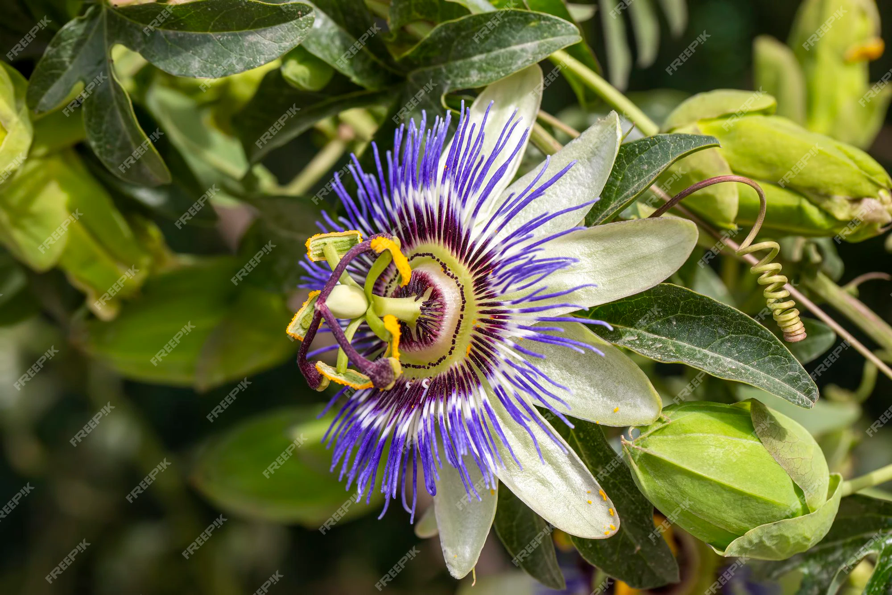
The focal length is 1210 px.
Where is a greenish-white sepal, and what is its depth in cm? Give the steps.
Pixel: (614, 260)
Opposite edges: (502, 299), (696, 233)
Span in pixels = √((696 − 502)² + (299 − 233)²) = 205 px
Real span ≈ 3.2 cm
Depth = focal length × real span / span in pixels = 1210 × 3.2 / 205 = 18.9 cm
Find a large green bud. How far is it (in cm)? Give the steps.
Pixel: (737, 477)
Opposite edges: (624, 441), (835, 514)
Span in pixels = √((835 − 624)² + (514 − 441)²) = 223 px
Real span ≈ 3.4 cm
Depth = focal length × real span / span in pixels = 1210 × 3.4 / 223 = 18.4 cm
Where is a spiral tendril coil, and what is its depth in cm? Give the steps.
Pixel: (762, 266)
Opposite edges: (705, 180), (805, 336)
Span in pixels = √((805 − 705)² + (336 − 180)²) = 185 px
Real span ≈ 3.0 cm
Depth = focal length × real span / span in pixels = 1210 × 3.0 / 185 = 19.6 cm
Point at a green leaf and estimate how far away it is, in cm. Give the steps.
Pixel: (705, 340)
Opposite edges: (591, 308), (816, 387)
Span in pixels = √((816 − 591)² + (387 − 308)²) = 238 px
Real span ≈ 3.6 cm
Depth = focal length × real span / span in pixels = 1210 × 3.6 / 238 = 18.3 cm
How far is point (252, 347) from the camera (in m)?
0.266
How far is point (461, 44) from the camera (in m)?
0.208
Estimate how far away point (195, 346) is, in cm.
27.2
